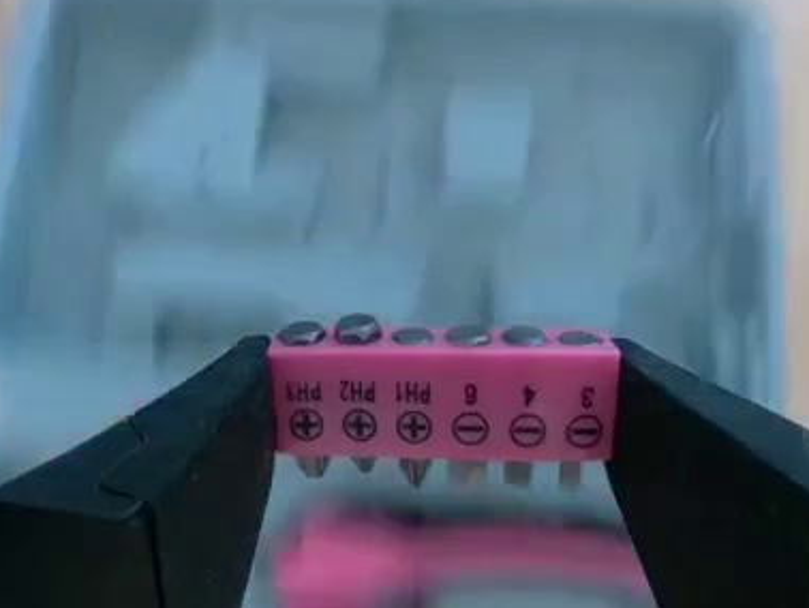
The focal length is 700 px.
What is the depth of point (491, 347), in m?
0.093
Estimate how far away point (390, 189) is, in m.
0.190
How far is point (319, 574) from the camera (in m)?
0.161
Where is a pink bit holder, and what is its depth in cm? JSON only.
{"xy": [444, 409], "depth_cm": 9.5}
